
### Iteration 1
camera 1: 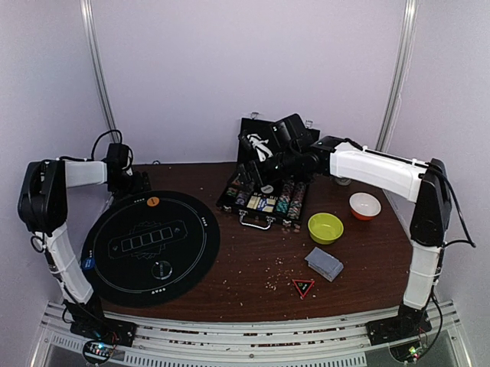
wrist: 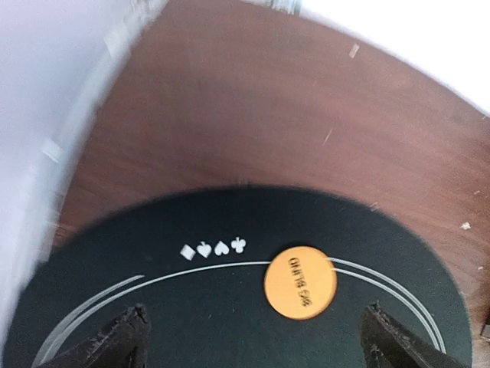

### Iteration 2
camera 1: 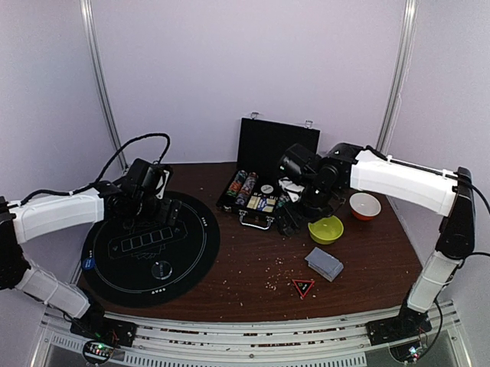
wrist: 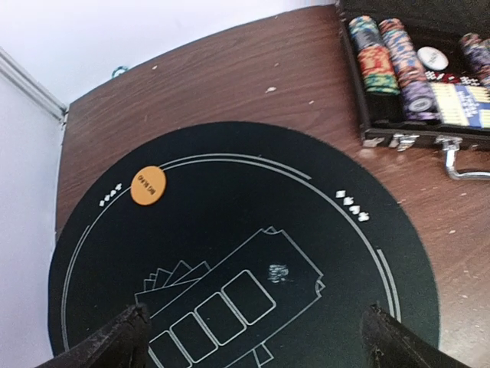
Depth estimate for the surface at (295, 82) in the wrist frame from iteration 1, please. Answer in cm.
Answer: 20.3
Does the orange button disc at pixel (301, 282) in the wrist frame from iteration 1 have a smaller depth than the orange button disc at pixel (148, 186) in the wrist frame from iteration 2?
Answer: Yes.
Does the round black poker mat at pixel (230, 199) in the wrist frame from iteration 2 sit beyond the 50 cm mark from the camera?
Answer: No.
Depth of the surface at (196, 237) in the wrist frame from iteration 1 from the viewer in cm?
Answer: 16.3
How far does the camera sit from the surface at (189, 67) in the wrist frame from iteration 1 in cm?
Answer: 19.3
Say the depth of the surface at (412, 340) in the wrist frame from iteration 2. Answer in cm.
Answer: 6.0
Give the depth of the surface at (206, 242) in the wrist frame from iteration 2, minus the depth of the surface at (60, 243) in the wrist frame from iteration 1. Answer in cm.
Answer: 10.6
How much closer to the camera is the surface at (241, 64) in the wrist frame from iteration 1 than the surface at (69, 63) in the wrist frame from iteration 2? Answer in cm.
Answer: 15.0
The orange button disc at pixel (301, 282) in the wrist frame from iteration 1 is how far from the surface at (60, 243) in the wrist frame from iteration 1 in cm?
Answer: 17.4
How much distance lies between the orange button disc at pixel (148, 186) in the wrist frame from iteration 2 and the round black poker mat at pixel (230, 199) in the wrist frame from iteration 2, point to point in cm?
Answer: 10.4
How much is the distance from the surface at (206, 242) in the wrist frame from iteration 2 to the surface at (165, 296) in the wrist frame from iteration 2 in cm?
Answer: 7.3
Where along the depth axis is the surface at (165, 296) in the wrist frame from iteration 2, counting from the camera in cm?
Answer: 24.2
